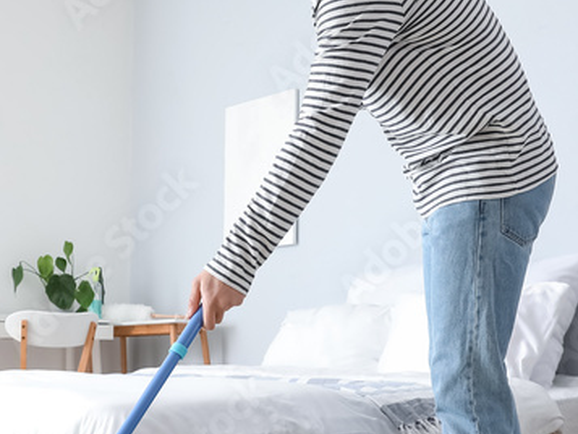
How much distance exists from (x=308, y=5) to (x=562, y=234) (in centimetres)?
162

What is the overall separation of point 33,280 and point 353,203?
5.84 ft

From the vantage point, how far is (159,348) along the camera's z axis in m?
5.01

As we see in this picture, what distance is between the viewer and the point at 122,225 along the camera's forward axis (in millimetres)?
5386

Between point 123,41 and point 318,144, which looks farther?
point 123,41

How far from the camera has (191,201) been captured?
16.5ft

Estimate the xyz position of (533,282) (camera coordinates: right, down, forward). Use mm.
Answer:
(739, 200, 3200)

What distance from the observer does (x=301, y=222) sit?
4.26 metres

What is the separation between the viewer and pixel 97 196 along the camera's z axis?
5.31m

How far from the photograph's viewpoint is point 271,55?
15.1 ft

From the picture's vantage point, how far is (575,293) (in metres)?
3.14

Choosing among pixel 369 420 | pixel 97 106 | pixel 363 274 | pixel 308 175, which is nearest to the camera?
pixel 308 175

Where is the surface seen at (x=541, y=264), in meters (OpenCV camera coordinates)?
(0.79, 0.15, 3.30)

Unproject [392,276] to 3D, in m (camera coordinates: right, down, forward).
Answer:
(0.36, 0.21, 3.70)

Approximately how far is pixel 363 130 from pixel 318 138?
7.91 feet

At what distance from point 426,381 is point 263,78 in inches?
92.1

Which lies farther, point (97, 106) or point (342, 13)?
point (97, 106)

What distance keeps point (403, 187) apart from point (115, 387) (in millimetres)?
1875

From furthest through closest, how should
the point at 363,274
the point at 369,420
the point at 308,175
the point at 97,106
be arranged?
1. the point at 97,106
2. the point at 363,274
3. the point at 369,420
4. the point at 308,175

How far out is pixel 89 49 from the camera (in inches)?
211

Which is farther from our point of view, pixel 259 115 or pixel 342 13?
pixel 259 115

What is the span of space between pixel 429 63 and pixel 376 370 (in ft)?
5.02

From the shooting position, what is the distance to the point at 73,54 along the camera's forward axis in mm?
5300
